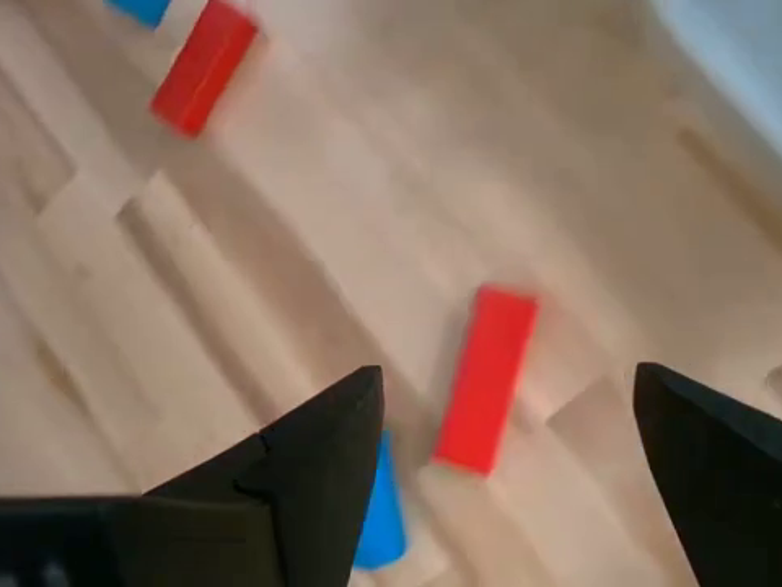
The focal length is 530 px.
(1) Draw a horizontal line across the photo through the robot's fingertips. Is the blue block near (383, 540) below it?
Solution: Yes.
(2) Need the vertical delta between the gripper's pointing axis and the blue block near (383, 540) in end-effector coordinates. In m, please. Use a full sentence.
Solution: To bring the jaws onto the blue block near (383, 540) vertically in the wrist view, the gripper should travel 0.146 m down.
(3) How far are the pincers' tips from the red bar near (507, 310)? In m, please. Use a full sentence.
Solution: Measured at the fingertips, my distance to the red bar near (507, 310) is 0.145 m.
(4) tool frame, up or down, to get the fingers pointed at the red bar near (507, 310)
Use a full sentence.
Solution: In gripper coordinates, pointing straight at the red bar near (507, 310) requires the gripper to move down.
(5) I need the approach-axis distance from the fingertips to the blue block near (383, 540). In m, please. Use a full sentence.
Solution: The forward distance from the fingertips along the gripper's axis to the blue block near (383, 540) is 0.102 m.
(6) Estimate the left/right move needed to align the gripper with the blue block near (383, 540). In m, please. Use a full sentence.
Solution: Centering the tool tip on the blue block near (383, 540) calls for a sideways translation of 0.051 m left.
